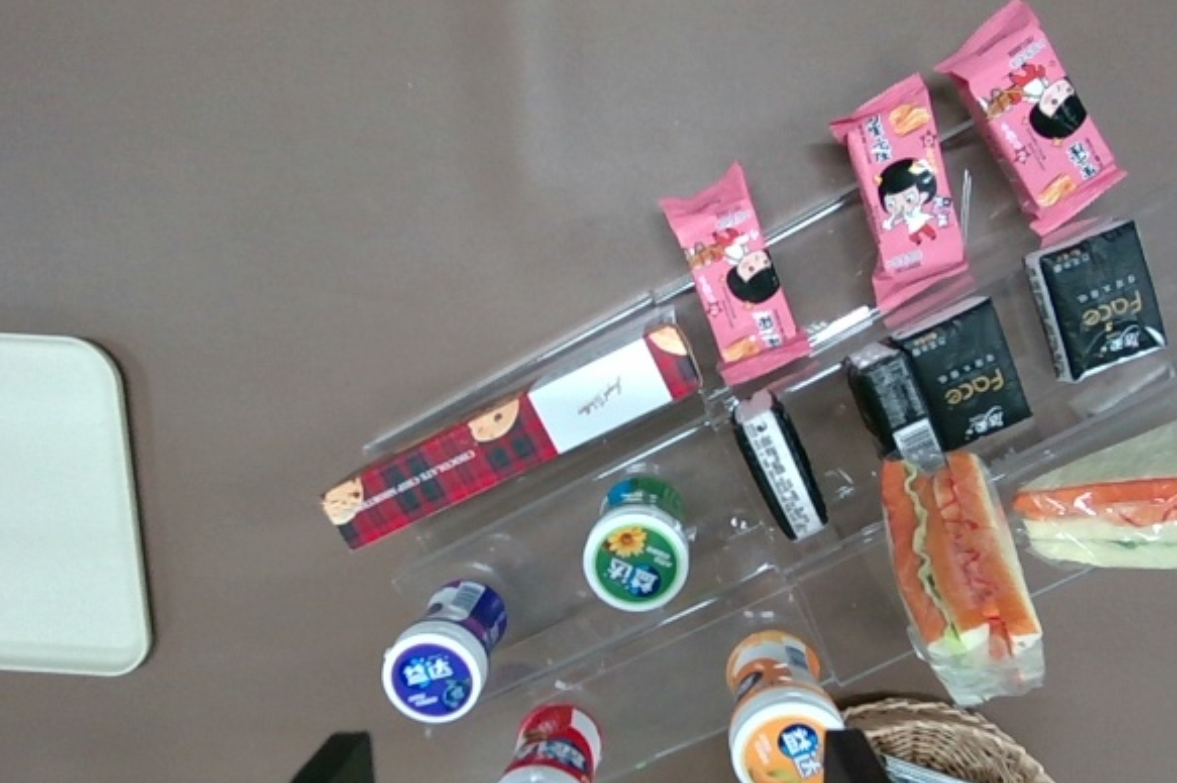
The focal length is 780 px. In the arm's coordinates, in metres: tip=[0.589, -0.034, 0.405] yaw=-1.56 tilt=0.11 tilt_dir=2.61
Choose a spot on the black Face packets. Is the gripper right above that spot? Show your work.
Black Face packets: pixel (1099, 297)
Spot straight below the gripper: (676, 421)
Error right in the image: about 0.231 m
Error up in the image: about 0.080 m
Image right, in the arm's axes = (cos(yaw), sin(yaw)) = (cos(-1.56), sin(-1.56)) = (0.011, -1.000)
Image up, in the arm's axes = (-sin(yaw), cos(yaw)) = (1.000, 0.011)
Move = error right * image right + error up * image up = 0.231 * (0.011, -1.000) + 0.080 * (1.000, 0.011) = (0.083, -0.230) m
New position = tip + move = (0.589, -0.034) + (0.083, -0.230) = (0.672, -0.264) m
Distance to move = sqrt(0.083^2 + (-0.230)^2) = 0.245 m
Lined up (within 0.02 m)? 0.245 >= 0.02, so no
